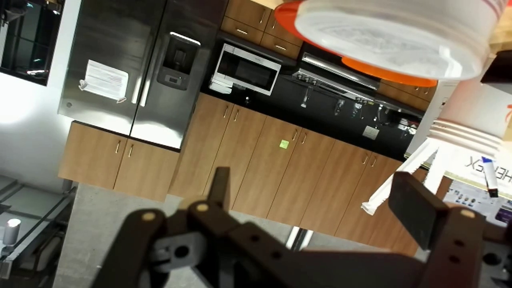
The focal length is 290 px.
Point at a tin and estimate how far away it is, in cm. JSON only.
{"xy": [392, 35], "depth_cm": 11.3}
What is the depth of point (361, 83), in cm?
327.7
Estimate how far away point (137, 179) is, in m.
2.907
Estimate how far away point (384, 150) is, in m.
3.757
